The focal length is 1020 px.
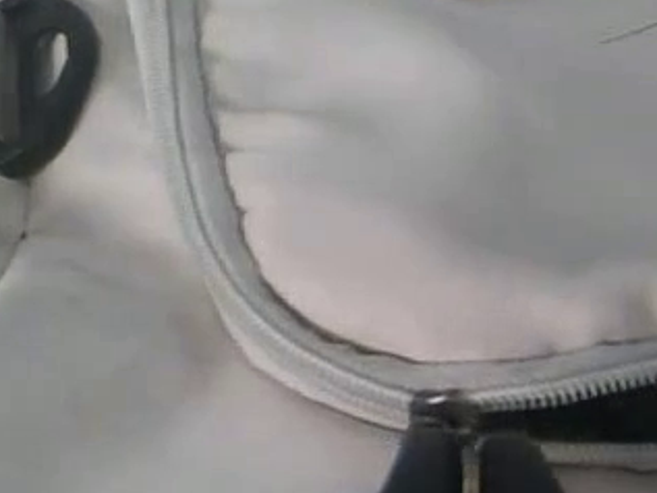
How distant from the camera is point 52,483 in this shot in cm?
15.5

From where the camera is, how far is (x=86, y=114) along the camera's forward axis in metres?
0.20

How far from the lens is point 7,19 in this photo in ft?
0.68

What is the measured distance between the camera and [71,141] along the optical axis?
201 mm

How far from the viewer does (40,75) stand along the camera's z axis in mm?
206

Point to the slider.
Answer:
(442,407)

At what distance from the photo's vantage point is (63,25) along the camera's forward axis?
20.5 centimetres
